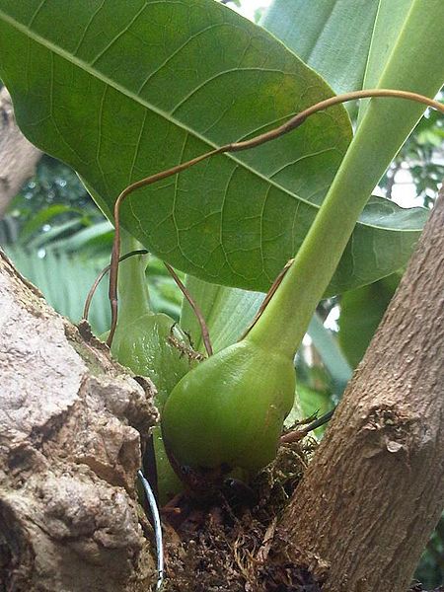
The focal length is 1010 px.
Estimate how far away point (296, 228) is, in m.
0.433
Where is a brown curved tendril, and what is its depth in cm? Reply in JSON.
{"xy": [194, 310], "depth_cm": 43.1}
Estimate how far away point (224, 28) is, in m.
0.395
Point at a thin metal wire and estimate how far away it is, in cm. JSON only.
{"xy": [156, 528], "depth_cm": 34.0}
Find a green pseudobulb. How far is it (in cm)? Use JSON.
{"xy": [161, 369], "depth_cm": 40.6}
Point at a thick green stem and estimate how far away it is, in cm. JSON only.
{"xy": [132, 282], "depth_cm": 43.4}
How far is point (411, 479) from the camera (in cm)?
33.5
